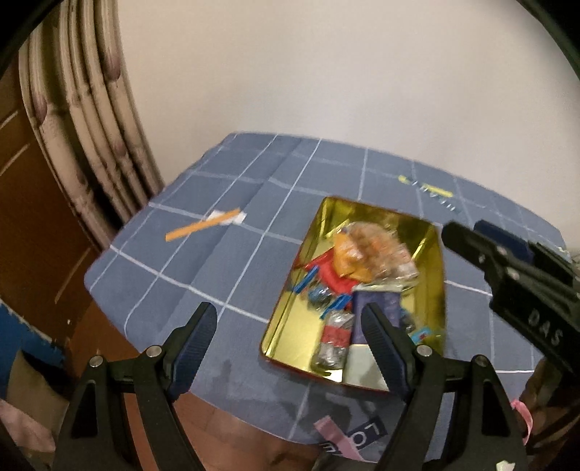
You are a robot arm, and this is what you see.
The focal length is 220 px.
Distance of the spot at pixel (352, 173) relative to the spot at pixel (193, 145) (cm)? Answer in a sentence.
The real-world distance between the spot at pixel (193, 145) and the spot at pixel (352, 173) is approximately 59.9 centimetres.
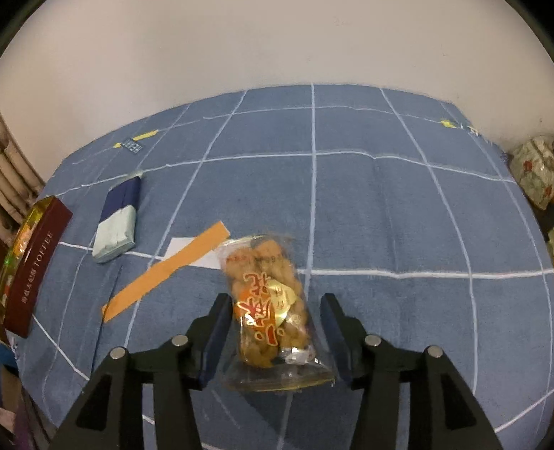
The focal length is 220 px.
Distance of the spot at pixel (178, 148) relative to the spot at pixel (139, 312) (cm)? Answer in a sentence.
The real-world distance between the spot at pixel (139, 312) and the spot at pixel (178, 148) is approximately 22.4 centimetres.
